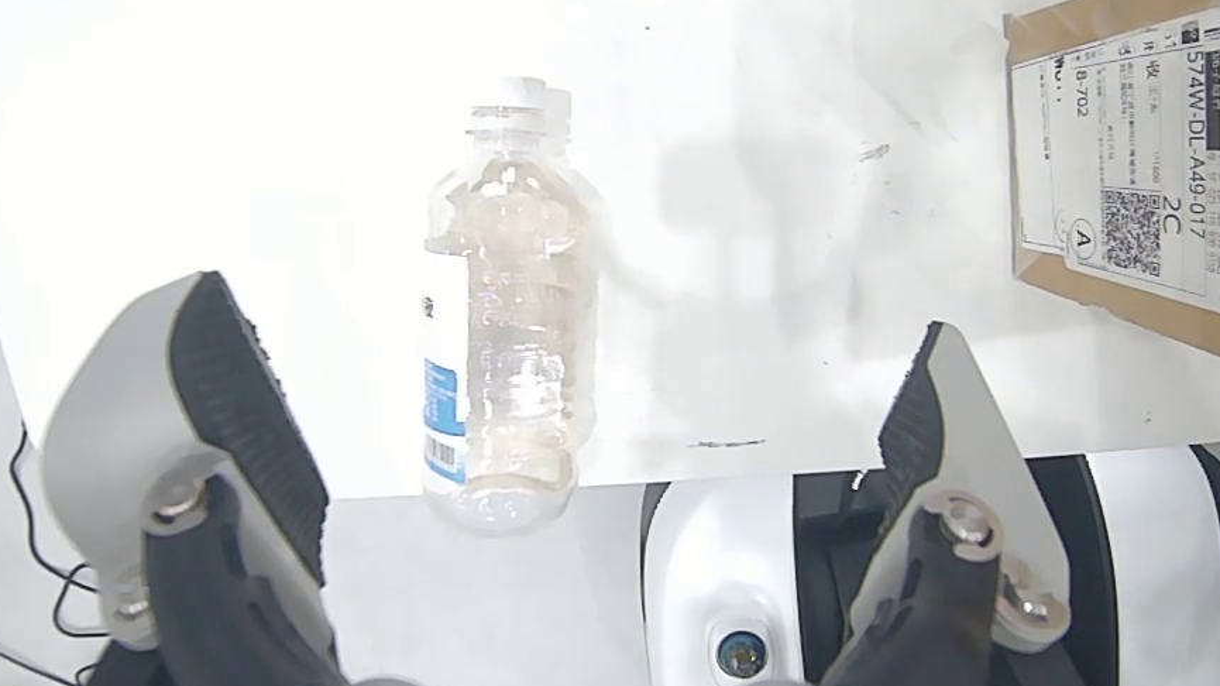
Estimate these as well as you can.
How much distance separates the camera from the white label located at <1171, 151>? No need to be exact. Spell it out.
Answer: one hundred ninety-four millimetres
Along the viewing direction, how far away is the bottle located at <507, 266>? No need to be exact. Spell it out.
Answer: two hundred sixty-nine millimetres
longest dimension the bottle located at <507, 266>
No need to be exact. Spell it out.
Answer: one hundred eighty-eight millimetres
